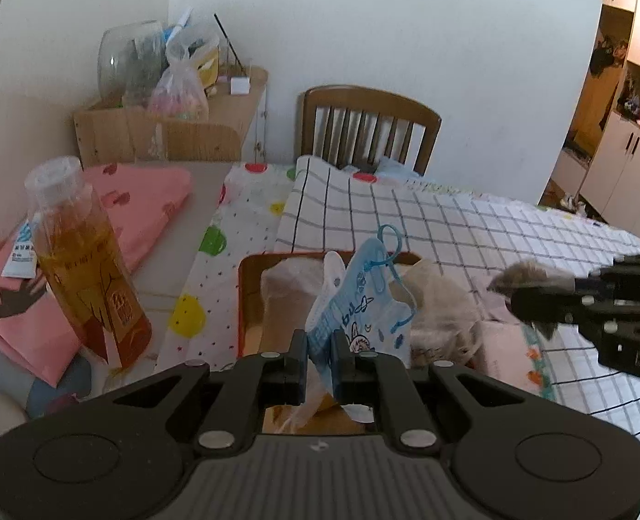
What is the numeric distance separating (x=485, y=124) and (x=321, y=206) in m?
1.042

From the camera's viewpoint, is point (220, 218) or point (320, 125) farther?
point (320, 125)

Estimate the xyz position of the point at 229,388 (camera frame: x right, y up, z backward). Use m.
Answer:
(-0.023, -0.032, -0.080)

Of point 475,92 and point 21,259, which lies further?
point 475,92

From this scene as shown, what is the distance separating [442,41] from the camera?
3.155 ft

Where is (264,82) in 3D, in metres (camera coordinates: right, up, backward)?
(-0.171, 0.547, -0.958)

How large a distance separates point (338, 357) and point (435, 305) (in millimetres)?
186

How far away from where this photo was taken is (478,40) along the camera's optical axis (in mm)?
947

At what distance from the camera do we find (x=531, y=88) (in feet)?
3.454

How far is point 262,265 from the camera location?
1.065 ft

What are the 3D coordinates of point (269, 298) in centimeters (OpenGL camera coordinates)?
(-4.4, -3.3, -29.5)

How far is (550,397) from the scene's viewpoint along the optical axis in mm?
269

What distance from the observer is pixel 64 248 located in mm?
187

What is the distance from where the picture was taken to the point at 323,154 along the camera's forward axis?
1183 mm

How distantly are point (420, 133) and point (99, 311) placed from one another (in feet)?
3.674

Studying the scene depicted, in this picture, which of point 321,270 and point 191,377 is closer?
point 191,377

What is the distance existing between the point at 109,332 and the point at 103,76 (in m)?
0.501

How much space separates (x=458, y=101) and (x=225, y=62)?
0.831m

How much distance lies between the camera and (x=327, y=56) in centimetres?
100.5

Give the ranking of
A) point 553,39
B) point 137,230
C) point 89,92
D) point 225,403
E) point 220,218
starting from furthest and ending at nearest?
point 553,39 > point 89,92 > point 220,218 > point 137,230 > point 225,403

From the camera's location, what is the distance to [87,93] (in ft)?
1.744

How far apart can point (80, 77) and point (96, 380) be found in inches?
23.59

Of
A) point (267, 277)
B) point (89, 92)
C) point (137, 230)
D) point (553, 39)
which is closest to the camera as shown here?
point (267, 277)
